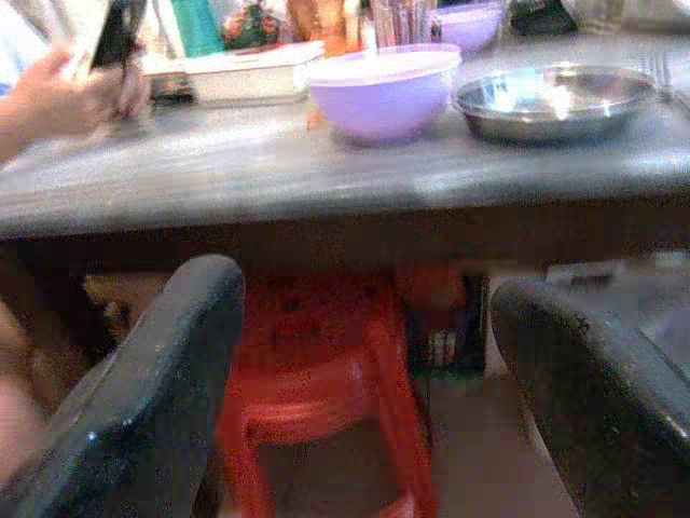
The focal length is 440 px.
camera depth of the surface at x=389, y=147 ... 385 mm
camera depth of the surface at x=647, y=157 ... 297 mm
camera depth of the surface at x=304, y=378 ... 543 mm
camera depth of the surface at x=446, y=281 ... 951 mm
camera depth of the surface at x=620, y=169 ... 289 mm
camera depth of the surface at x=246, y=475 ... 623 mm
